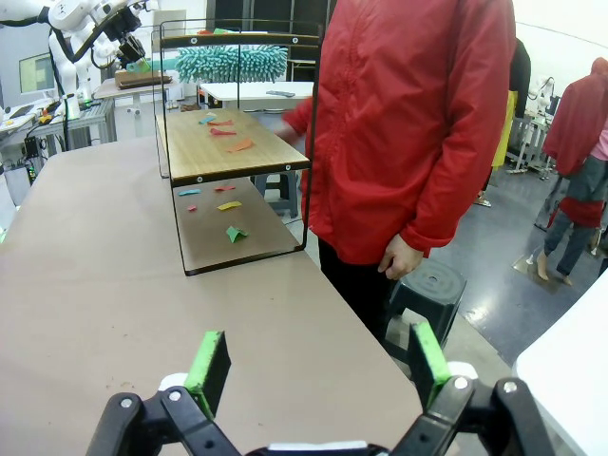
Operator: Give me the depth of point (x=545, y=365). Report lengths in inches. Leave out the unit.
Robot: 15.0
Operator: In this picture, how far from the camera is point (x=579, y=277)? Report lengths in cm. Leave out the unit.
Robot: 180.5
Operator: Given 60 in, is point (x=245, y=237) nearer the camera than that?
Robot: Yep.
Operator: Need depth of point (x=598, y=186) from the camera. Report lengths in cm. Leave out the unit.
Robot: 144.0
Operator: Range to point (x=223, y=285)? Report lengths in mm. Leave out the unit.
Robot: 494
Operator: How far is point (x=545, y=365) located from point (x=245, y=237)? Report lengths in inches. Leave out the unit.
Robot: 21.2
